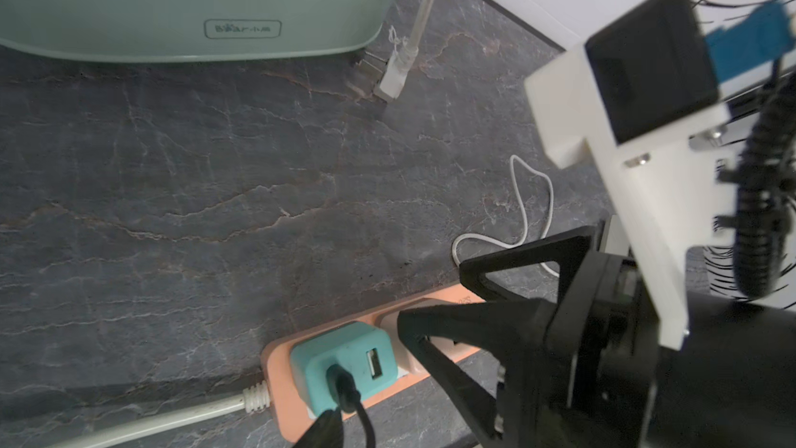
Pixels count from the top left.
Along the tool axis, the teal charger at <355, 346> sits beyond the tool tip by 6.2 centimeters.
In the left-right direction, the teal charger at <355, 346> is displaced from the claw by 4.3 centimeters to the left.
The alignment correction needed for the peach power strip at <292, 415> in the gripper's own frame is 8.0 centimeters to the left and 7.0 centimeters down.
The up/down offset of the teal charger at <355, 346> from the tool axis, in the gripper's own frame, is 3.2 centimeters down.
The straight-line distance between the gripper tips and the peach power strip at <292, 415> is 11.9 centimeters.
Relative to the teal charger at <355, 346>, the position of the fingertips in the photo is lower.
